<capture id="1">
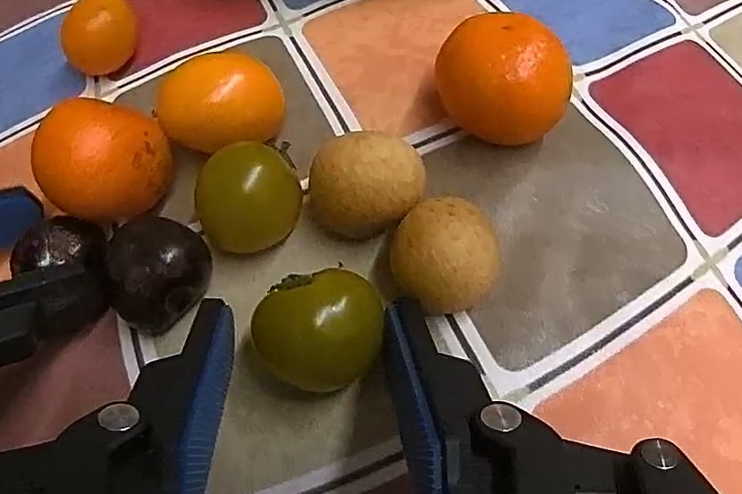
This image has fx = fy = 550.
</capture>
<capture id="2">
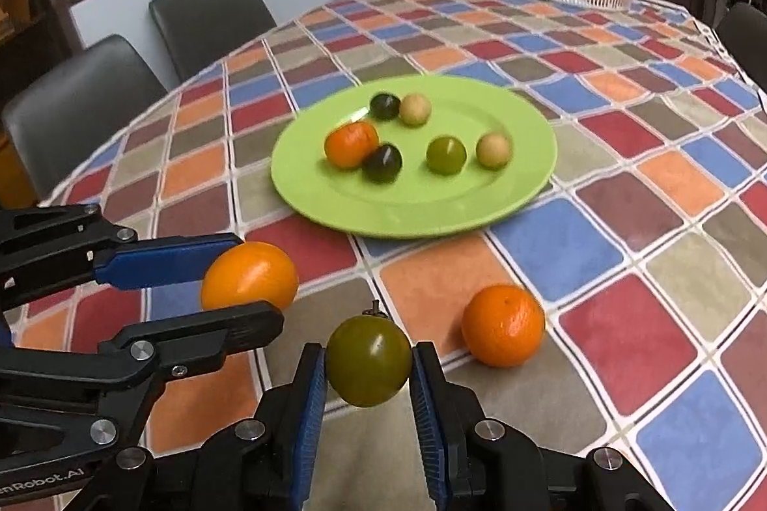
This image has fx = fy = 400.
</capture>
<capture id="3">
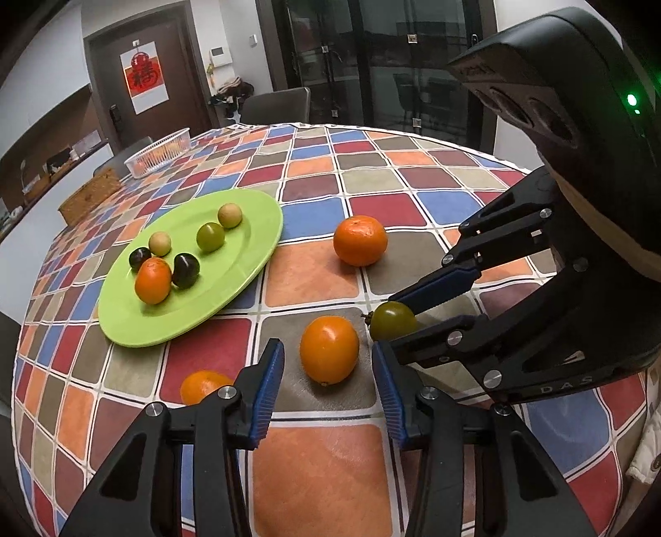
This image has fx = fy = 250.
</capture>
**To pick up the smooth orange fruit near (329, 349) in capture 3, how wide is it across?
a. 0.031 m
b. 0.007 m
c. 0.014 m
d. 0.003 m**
a

